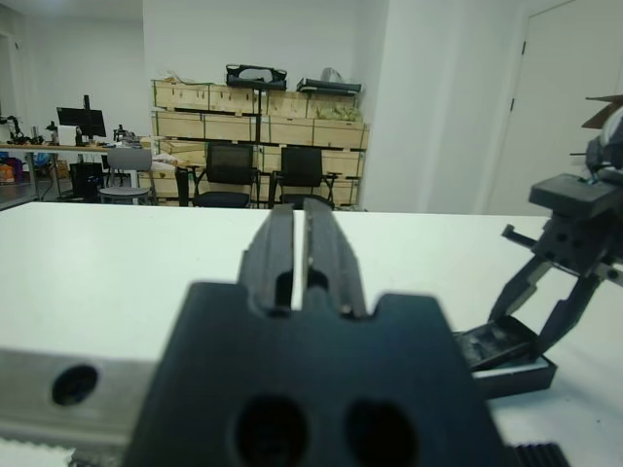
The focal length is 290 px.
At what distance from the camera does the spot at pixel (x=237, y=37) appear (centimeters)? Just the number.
312.3
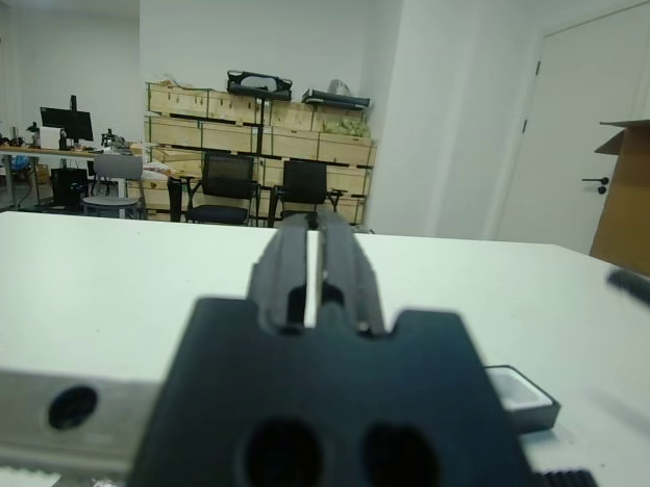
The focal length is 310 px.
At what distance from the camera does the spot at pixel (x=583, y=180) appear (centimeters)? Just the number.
211.0
